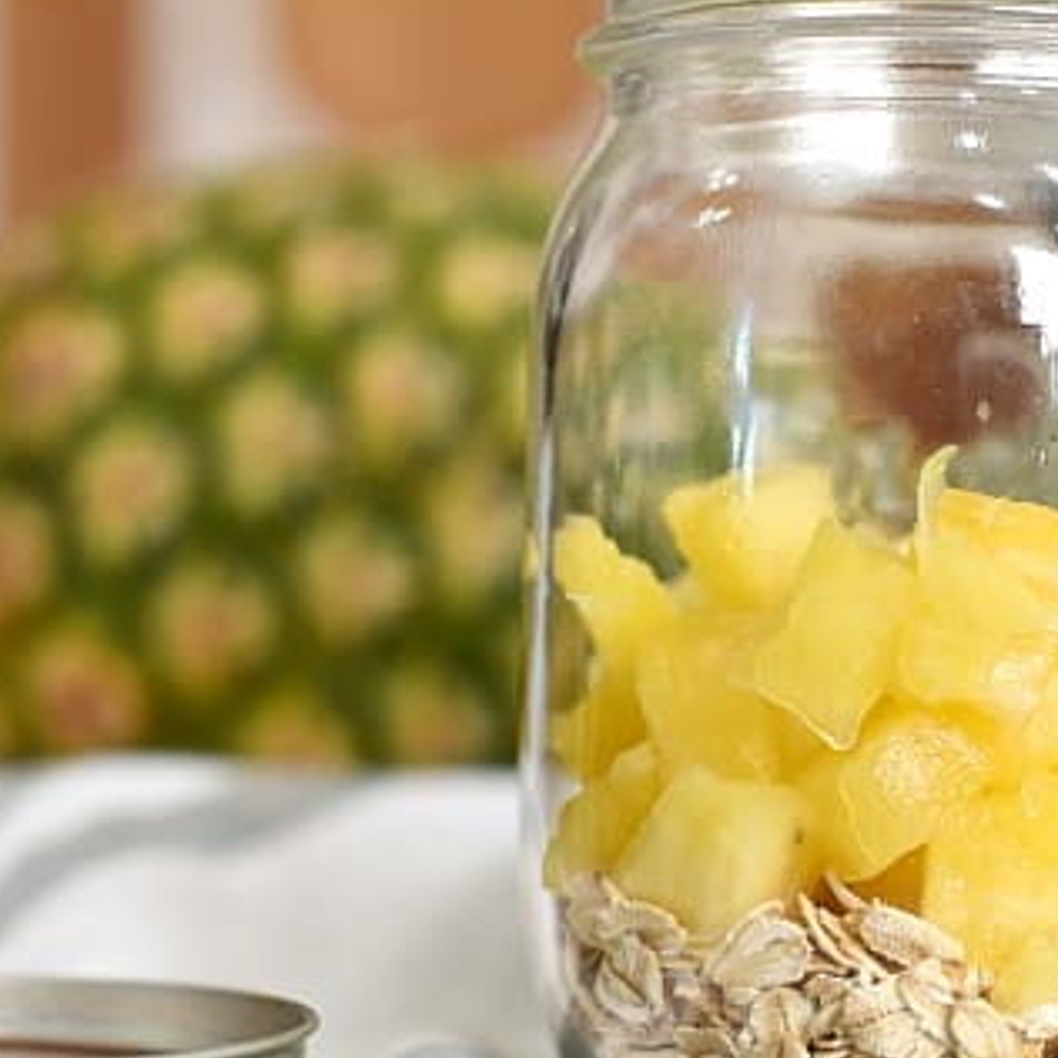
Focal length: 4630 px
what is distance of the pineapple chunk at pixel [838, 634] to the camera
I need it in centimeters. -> Looking through the camera, the pineapple chunk at pixel [838, 634] is about 46.2 cm away.
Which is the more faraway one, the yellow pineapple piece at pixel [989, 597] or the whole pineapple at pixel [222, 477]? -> Looking at the yellow pineapple piece at pixel [989, 597] and the whole pineapple at pixel [222, 477], the one further back is the whole pineapple.
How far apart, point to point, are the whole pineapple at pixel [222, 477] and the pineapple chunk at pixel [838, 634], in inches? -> From the whole pineapple at pixel [222, 477] to the pineapple chunk at pixel [838, 634] it is 16.4 in.
